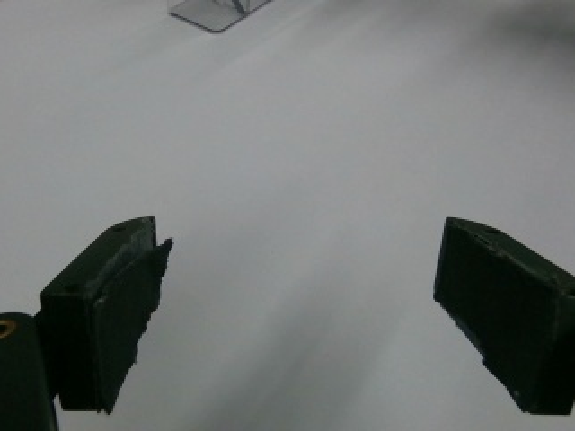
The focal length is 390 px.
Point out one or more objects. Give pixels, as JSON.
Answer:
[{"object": "holder", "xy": [216, 9]}]

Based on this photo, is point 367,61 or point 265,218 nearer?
point 265,218

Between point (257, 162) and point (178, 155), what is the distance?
0.050 m

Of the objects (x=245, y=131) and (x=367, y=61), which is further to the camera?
(x=367, y=61)

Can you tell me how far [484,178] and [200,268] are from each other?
0.613ft

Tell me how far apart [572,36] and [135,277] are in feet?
1.478

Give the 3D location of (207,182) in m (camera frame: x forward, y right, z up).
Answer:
(0.231, -0.048, 0.020)

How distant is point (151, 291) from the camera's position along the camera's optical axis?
88 mm

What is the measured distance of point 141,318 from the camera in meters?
0.083

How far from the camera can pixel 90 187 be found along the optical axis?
22.1 cm

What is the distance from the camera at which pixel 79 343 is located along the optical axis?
0.066 meters

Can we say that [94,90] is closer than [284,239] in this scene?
No

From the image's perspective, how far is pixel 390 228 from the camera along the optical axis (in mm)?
225

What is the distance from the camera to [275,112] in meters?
0.273

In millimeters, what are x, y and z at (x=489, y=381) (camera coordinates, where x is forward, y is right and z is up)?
(181, 91, -75)

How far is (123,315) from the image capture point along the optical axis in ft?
0.247

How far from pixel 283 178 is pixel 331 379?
0.118 m

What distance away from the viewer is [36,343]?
0.061m
